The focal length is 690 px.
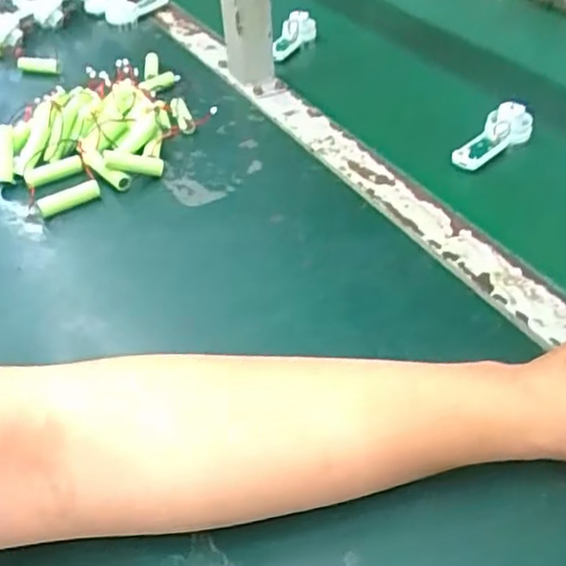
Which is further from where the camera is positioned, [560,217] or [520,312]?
[560,217]

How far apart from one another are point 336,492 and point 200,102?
18.39 inches

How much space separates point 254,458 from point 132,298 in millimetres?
211

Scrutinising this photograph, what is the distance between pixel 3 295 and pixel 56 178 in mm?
134

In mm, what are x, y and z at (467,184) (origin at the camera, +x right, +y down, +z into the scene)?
(165, -88, 617)

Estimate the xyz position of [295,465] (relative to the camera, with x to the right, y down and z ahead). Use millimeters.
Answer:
(6, 87, 325)

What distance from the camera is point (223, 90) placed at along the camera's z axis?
0.71 m

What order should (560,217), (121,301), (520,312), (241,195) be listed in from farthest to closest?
(560,217)
(241,195)
(121,301)
(520,312)

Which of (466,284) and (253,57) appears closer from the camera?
(466,284)

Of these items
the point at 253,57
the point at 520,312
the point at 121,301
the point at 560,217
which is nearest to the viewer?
the point at 520,312

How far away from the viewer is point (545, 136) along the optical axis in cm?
63.6

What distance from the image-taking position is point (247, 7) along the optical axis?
27.30 inches

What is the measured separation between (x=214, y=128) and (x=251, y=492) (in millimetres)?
407

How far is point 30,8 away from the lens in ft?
2.91

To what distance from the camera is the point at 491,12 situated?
103.6 cm

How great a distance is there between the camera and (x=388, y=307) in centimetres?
45.1

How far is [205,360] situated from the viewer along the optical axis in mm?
344

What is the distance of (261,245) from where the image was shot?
51.6cm

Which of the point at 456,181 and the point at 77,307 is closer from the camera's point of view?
the point at 77,307

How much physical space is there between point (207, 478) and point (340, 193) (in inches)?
12.05

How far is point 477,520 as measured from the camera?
32.7cm

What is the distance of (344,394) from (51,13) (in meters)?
0.73

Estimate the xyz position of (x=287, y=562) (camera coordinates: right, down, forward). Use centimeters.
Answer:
(0.2, 13.4, 32.6)
